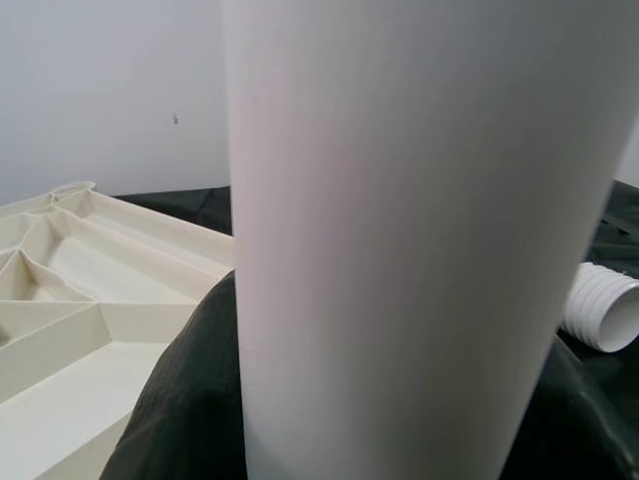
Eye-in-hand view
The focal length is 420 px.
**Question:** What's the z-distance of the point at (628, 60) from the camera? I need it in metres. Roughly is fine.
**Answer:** 0.04 m.

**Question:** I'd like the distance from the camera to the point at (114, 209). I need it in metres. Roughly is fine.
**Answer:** The depth is 0.44 m.

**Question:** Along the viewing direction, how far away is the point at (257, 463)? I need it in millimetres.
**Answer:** The point at (257, 463) sits about 61 mm away.

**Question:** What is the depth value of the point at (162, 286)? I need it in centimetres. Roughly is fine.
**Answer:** Somewhere near 30 cm.

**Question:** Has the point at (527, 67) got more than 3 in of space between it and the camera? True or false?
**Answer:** False

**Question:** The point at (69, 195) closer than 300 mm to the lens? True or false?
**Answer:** False

